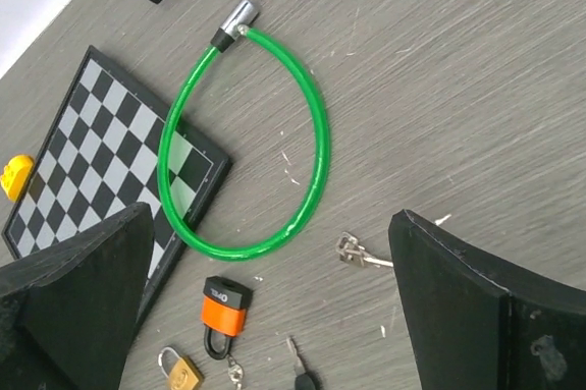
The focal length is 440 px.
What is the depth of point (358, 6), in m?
0.396
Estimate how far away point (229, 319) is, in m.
0.395
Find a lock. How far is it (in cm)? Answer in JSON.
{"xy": [227, 293], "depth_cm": 39.6}
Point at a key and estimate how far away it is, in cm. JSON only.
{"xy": [354, 253], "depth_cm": 35.9}
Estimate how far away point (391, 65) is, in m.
0.370
